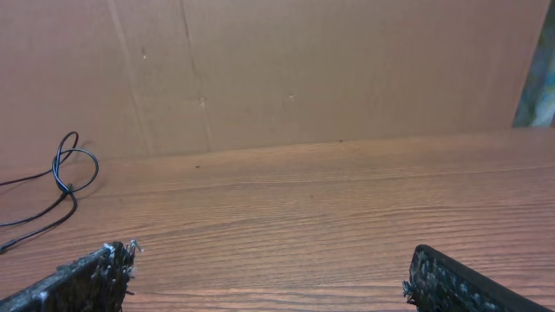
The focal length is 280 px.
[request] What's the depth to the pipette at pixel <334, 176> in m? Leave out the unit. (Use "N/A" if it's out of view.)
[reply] N/A
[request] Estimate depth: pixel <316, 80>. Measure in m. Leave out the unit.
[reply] 0.578
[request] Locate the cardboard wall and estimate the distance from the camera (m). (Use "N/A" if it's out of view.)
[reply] <303, 70>, 0.572 m
